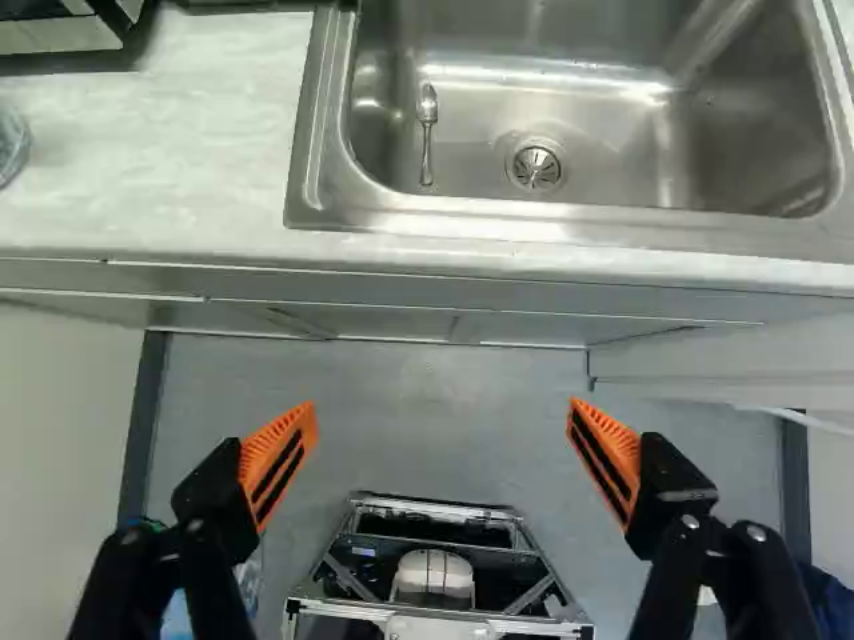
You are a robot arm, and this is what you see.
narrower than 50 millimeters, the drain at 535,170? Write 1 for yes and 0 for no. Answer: 0
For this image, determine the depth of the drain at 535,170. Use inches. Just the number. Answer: 21.9
